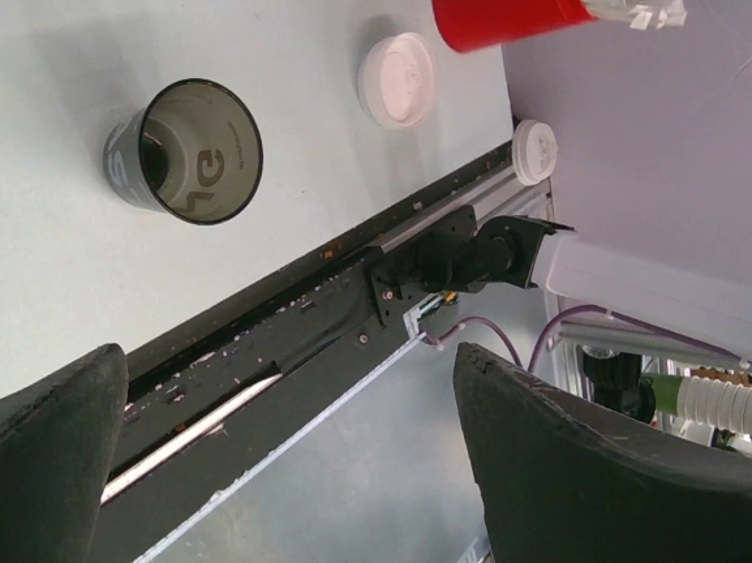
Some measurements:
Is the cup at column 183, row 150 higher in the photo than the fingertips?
yes

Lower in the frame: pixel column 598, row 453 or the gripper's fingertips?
pixel column 598, row 453

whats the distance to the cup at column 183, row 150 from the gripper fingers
about 311mm

